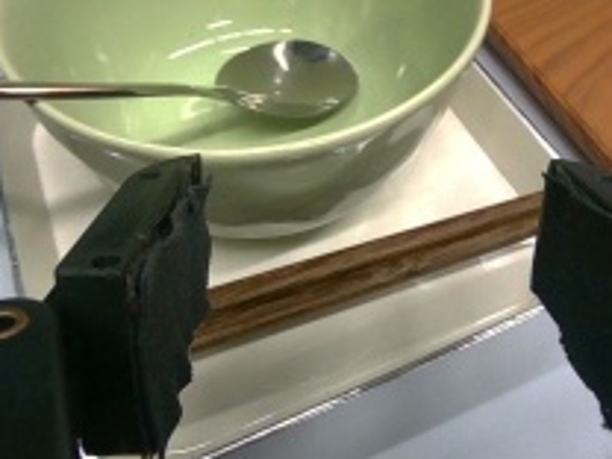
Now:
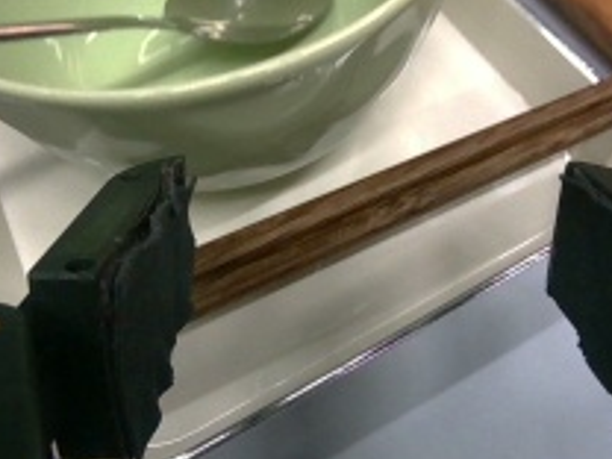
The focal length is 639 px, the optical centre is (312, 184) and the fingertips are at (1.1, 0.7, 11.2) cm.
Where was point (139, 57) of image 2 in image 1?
[182, 113]
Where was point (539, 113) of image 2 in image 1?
[525, 201]
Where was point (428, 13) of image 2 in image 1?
[439, 108]
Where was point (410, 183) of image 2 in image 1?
[410, 249]
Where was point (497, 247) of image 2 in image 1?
[479, 312]
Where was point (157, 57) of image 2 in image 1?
[198, 116]
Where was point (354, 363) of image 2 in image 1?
[353, 394]
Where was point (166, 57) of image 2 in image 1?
[207, 119]
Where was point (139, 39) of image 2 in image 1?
[185, 101]
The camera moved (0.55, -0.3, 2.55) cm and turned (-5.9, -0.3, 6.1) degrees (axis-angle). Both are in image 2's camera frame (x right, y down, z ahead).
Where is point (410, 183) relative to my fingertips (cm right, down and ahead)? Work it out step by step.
In image 1: (410, 249)
Lens distortion: small, but the parallax is too slight for a reliable depth
Estimated depth ≈ 13.4 cm
Right of the camera = (x - centre x) × depth / focal length = (410 - 312) × 13.4 / 639 = 2.1 cm
Down from the camera = (y - centre y) × depth / focal length = (183 - 184) × 13.4 / 639 = 0.0 cm
From the fingertips = (right, down, depth) - fingertips = (2.1, 0.0, 13.4) - (1.1, 0.7, 11.2) = (1.0, -0.7, 2.2) cm
Between the fingers? no
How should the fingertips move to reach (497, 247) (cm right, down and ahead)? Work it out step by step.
In image 1: (479, 312)
Lens distortion: small
Without the rotation = (479, 312) rotated by (5.9, 0.3, -6.1) degrees = (489, 227)
Parallax in y = 227 - 247 = -20 px
Pixels from centre = 227 - 184 = 43 px
Depth = (focal length × move down - pixels from centre × move ahead) / parallax = (639 × (-0.3) - 43 × 2.55) / (-20) = (-191.7 - 109.65) / (-20) = -301.35 / (-20) = 15.1 cm
Right of the camera = (x - centre x) × depth / focal length = (497 - 312) × 15.1 / 639 = 4.4 cm
Down from the camera = (y - centre y) × depth / focal length = (247 - 184) × 15.1 / 639 = 1.5 cm
From the fingertips = (right, down, depth) - fingertips = (4.4, 1.5, 15.1) - (1.1, 0.7, 11.2) = (3.3, 0.8, 3.9) cm
Between the fingers? no
